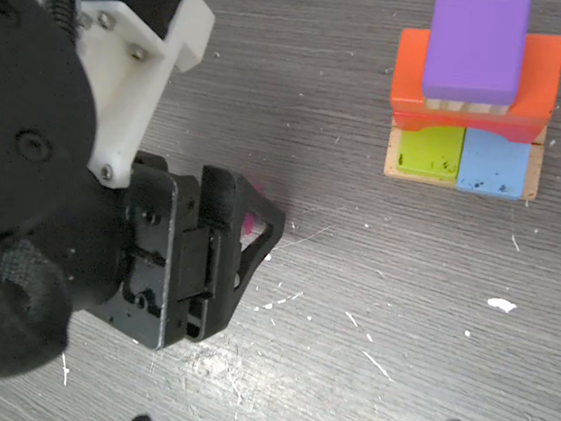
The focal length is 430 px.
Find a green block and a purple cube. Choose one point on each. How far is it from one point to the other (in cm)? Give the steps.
Green block: pixel (430, 151), depth: about 21.2 cm
Purple cube: pixel (473, 68), depth: about 14.1 cm
Difference across the image: about 2.0 cm
Depth difference = 21.2 - 14.1 = 7.1 cm
Straight-line distance = sqrt(difference across the image^2 + depth difference^2) = sqrt(2.0^2 + 7.1^2) = 7.4 cm
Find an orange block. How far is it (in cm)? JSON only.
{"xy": [529, 116], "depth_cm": 15.8}
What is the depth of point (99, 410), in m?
0.310
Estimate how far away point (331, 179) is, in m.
0.260
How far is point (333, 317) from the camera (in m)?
0.253
